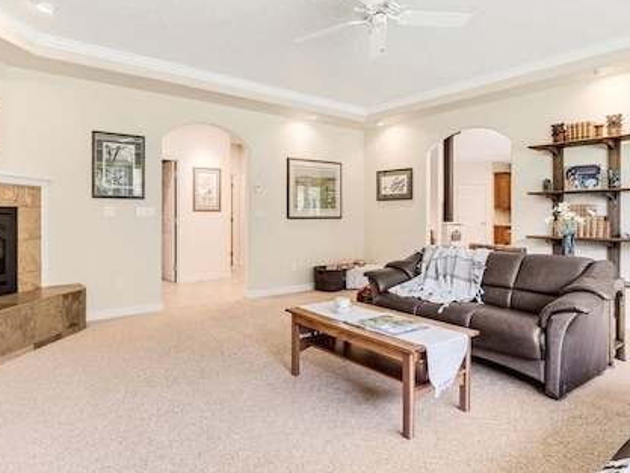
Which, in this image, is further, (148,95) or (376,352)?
(148,95)

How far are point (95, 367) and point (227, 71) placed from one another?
11.1ft

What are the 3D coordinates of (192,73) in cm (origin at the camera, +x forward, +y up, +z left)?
(466, 185, 140)

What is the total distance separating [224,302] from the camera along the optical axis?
556 cm

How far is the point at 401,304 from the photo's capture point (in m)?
3.82

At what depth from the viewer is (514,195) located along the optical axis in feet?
17.4

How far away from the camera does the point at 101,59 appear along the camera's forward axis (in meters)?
4.03

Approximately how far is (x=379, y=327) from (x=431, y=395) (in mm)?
592

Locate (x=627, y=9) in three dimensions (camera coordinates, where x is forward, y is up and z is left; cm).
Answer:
(345, 181, -247)

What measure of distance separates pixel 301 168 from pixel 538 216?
3.19m

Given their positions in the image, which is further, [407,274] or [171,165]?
[171,165]

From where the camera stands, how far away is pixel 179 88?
185 inches

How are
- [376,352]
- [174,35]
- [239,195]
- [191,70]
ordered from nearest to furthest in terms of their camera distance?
[376,352], [174,35], [191,70], [239,195]

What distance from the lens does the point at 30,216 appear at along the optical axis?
4049 millimetres

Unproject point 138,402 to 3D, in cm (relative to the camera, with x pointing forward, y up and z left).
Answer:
(266, -104, 112)

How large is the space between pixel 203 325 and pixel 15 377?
1.77 m

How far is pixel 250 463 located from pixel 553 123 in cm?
478

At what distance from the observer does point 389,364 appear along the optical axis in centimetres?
274

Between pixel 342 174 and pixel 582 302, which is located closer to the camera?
pixel 582 302

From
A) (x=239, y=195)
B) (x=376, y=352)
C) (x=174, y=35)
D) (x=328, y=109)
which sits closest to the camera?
(x=376, y=352)

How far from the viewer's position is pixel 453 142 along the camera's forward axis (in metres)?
8.05

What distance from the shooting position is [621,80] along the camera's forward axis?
445cm

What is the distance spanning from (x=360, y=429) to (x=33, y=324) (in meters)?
2.90
